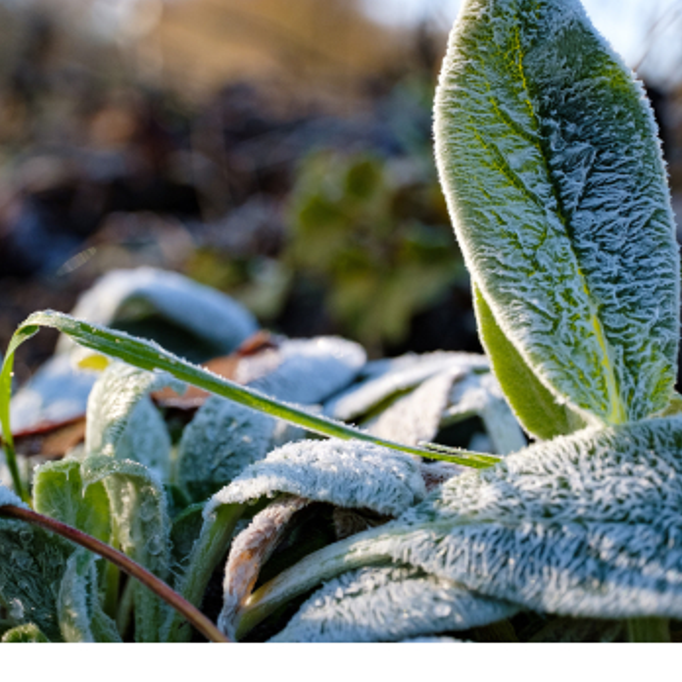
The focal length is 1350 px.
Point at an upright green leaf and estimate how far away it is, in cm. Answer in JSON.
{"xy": [557, 200], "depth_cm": 24.4}
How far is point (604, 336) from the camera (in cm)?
24.3
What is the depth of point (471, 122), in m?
0.241
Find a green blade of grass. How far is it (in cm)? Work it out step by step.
Position in the image: (189, 375)
Edges: (8, 347), (498, 457)
Apparent size = √((498 − 8)² + (457 − 347)²) = 502 px
True size ≈ 9.2 cm
Distance = focal length × true size / apparent size = 1350 × 9.2 / 502 = 24.7 cm
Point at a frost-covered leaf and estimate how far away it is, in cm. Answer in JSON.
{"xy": [632, 524], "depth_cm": 21.7}
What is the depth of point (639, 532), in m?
0.214
